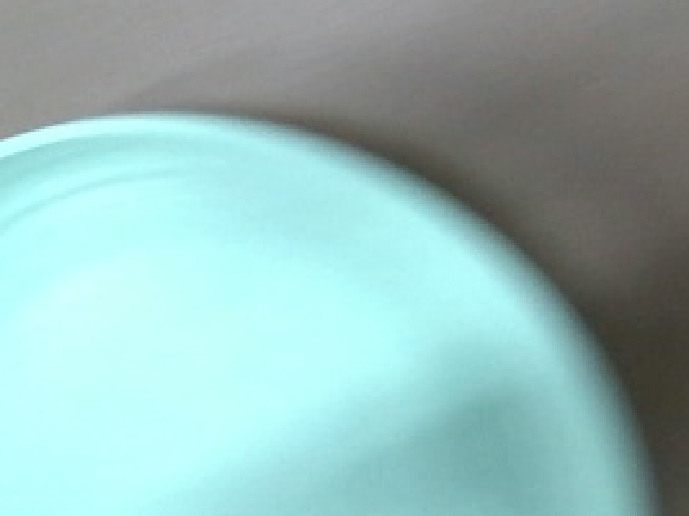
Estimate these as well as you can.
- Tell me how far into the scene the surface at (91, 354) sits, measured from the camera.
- 237 mm
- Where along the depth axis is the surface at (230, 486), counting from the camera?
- 240 mm
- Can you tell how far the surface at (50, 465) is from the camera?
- 246 mm
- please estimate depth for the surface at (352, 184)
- 200 mm
